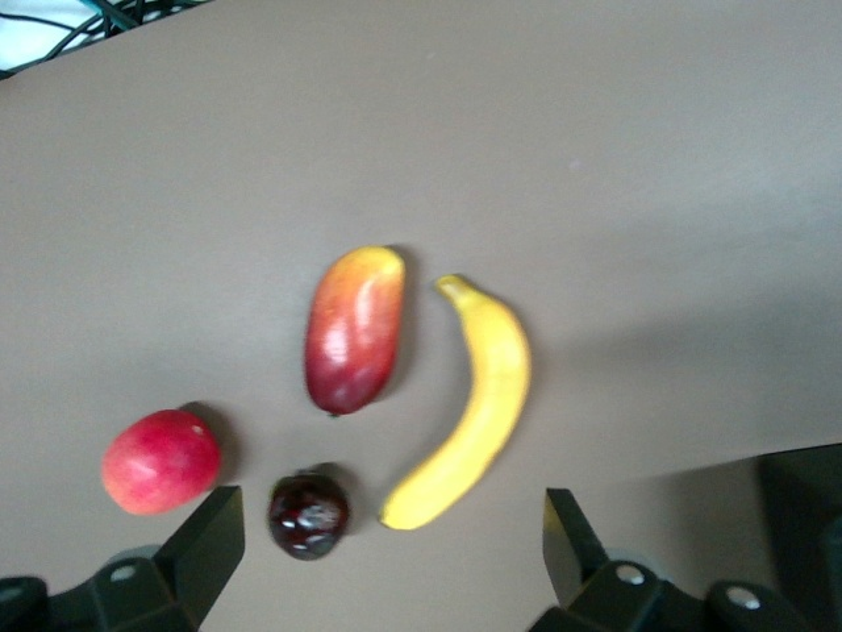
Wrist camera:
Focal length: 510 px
**Question:** How far the fingers are from the oblong red-and-yellow fruit near [354, 331] in m? Digits only.
**Answer:** 0.184

**Question:** Lining up with the small dark round fruit near [311, 516] — what's the left/right and up/down move for the gripper in m? Digits only. Positive means right and up.
**Answer:** [-0.071, -0.094]

**Question:** With 0.1m more along my pointing direction, would I still be short of the plain pinkish-red round fruit near [161, 461]?
**Answer:** yes

**Question:** What's the left-right separation from the fingertips to the plain pinkish-red round fruit near [161, 461] in m? Digits only. Count right as positive.
**Answer:** -0.180

**Question:** What's the remaining forward stroke to the small dark round fruit near [311, 516] in m? Digits only.
**Answer:** 0.190

